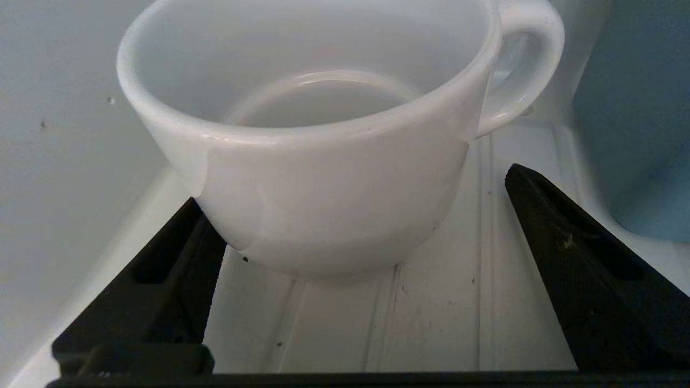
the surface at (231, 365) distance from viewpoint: 0.107 m
